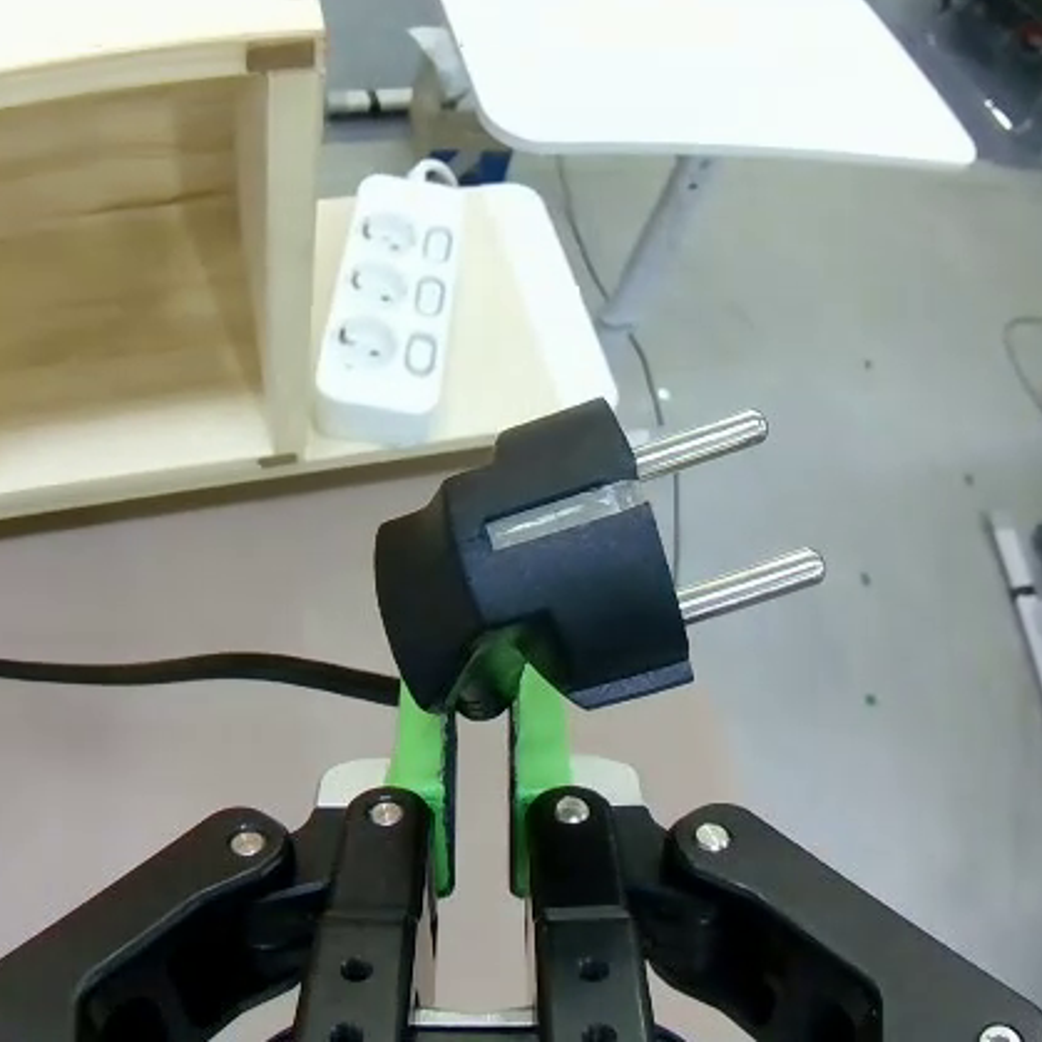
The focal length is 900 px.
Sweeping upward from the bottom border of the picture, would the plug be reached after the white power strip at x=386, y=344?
no

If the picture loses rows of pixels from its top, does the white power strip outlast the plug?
no

